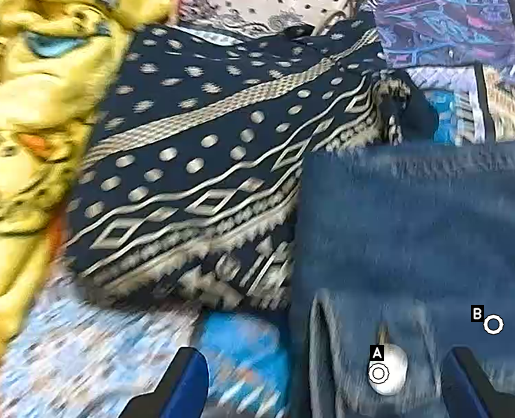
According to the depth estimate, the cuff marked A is 6.4 inches from the camera.
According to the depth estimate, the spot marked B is 7.5 inches from the camera.
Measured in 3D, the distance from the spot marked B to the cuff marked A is 3.1 inches.
